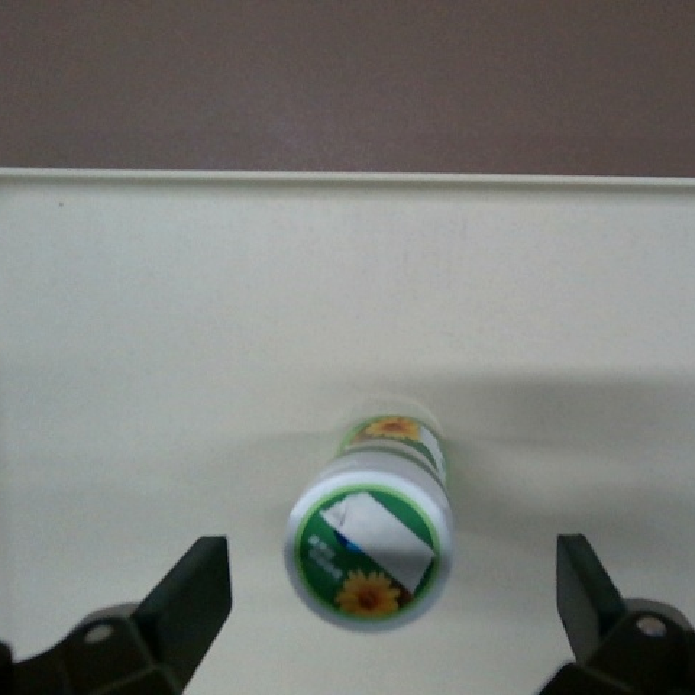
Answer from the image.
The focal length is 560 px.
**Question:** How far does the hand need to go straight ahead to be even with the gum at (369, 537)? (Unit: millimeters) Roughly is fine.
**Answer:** 16 millimetres

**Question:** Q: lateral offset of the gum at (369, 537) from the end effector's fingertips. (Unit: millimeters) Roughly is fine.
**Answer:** 9 millimetres left

